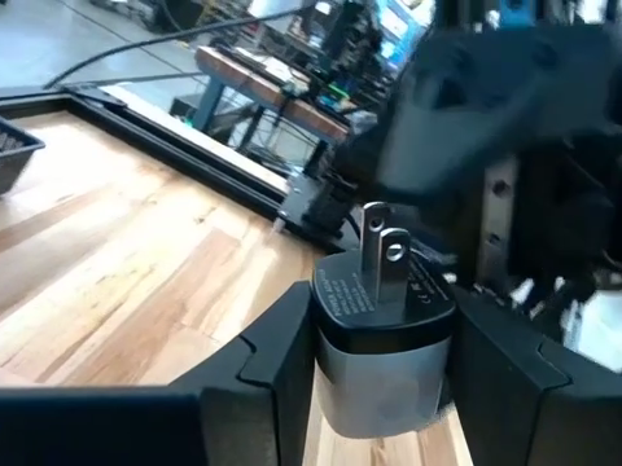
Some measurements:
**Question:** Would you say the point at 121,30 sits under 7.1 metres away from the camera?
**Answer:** Yes

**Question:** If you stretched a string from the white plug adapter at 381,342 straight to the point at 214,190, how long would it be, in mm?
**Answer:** approx 533 millimetres

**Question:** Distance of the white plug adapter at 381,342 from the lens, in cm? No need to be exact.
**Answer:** I'd say 8 centimetres.

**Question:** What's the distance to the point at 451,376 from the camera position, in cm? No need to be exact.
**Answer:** 9 centimetres or so.

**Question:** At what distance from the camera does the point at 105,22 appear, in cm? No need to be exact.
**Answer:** It's about 432 centimetres away.

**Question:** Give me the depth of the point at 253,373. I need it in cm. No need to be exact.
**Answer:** Looks like 6 centimetres.

